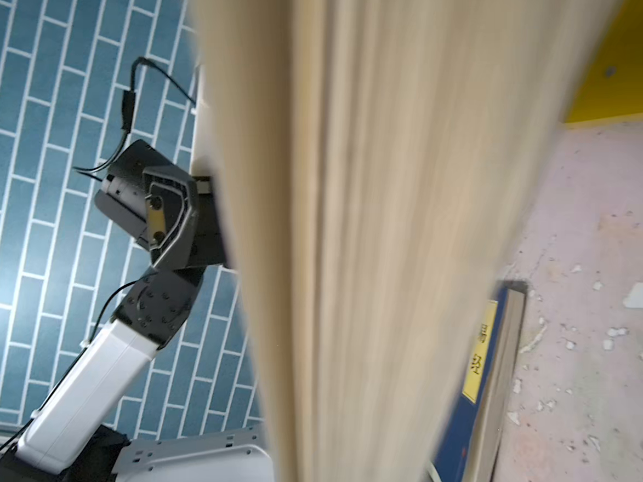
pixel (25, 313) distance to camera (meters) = 0.691
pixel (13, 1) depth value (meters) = 0.614
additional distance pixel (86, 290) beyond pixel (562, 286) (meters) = 0.399
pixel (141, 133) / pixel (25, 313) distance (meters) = 0.367
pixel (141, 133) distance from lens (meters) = 0.672
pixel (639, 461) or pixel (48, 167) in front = pixel (639, 461)
